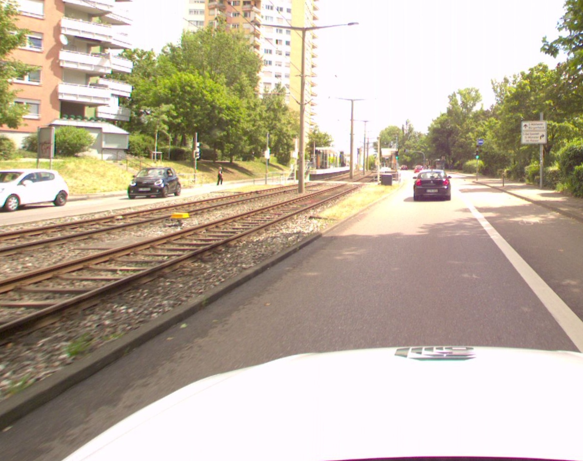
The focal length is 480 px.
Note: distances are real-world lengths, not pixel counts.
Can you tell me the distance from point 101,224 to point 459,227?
10007mm

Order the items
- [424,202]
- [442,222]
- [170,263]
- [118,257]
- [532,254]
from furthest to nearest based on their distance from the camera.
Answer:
[424,202] > [442,222] > [118,257] > [170,263] > [532,254]

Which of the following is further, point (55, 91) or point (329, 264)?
point (55, 91)

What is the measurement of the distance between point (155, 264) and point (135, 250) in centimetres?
123

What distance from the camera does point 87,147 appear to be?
154 feet

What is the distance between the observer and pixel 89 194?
96.8 feet

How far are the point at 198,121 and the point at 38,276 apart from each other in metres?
40.7

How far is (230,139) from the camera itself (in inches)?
2059

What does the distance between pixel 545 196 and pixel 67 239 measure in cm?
1719

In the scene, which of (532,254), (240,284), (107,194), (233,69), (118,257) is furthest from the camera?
(233,69)

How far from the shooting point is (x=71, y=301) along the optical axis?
629cm

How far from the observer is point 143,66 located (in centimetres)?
6915

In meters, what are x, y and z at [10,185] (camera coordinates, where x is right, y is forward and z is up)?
(-9.23, 20.07, 1.74)

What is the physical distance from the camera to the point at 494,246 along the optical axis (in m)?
8.49

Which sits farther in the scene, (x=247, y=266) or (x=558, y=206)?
(x=558, y=206)

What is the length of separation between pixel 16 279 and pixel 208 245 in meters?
3.93

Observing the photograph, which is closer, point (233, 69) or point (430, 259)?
point (430, 259)

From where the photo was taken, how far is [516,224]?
11672 millimetres

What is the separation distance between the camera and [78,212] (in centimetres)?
1907

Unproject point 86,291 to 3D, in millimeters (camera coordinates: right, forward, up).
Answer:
(-2524, 7535, -726)

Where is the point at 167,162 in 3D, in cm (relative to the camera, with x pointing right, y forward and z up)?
(-1034, 4743, 619)

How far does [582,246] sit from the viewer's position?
807 cm

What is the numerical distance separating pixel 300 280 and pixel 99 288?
283cm
